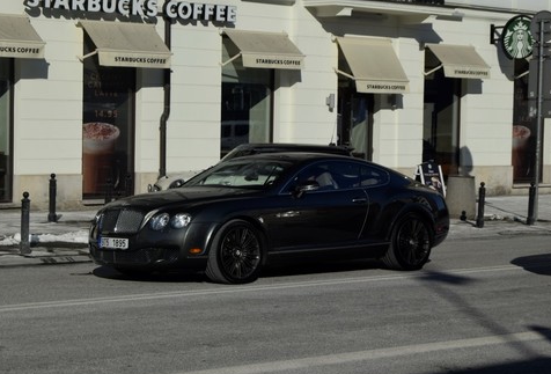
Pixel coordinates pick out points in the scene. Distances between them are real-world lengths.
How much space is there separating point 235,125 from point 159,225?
1463 centimetres

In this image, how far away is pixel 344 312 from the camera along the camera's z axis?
12.0 m

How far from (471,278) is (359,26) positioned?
51.0 ft

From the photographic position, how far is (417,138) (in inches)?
1251

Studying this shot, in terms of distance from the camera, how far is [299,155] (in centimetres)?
1573

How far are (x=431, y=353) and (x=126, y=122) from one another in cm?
1729

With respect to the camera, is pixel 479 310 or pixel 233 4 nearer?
pixel 479 310

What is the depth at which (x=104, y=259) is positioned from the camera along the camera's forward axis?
46.5 feet

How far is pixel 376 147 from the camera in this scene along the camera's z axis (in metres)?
31.0

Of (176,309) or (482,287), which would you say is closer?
(176,309)

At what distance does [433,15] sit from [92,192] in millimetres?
9747

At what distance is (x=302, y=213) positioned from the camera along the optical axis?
14.7 metres

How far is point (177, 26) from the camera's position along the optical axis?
26.7 metres

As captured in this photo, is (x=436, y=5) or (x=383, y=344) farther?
(x=436, y=5)

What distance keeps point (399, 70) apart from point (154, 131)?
22.2ft

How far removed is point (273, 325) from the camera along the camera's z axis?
1109 centimetres

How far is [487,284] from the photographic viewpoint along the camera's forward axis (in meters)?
14.7

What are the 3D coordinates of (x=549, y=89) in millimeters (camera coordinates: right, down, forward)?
(5313, -1888, 25105)

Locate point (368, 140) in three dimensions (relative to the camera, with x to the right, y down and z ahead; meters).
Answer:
(2.24, -1.11, 31.00)

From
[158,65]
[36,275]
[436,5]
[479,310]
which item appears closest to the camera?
[479,310]

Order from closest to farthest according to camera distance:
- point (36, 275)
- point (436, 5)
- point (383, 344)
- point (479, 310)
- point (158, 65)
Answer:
1. point (383, 344)
2. point (479, 310)
3. point (36, 275)
4. point (158, 65)
5. point (436, 5)

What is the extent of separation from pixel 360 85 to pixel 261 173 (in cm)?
1434

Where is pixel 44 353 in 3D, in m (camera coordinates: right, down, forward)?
(-1.70, 1.23, 9.46)
